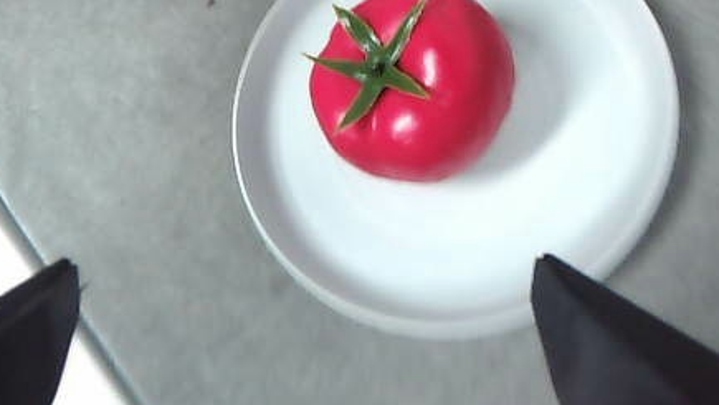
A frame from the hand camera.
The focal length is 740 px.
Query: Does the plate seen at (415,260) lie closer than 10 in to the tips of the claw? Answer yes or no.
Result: yes
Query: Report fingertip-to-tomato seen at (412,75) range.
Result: 6.8 in
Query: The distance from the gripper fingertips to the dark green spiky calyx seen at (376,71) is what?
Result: 6.9 in
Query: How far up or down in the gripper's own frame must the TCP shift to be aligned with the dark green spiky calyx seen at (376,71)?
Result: 0.9 in down
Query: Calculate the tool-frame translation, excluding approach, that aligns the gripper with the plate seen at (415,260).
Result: 1.8 in right, then 4.0 in down
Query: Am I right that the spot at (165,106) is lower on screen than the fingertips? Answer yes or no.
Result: no
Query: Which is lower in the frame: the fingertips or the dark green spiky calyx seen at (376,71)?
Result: the fingertips
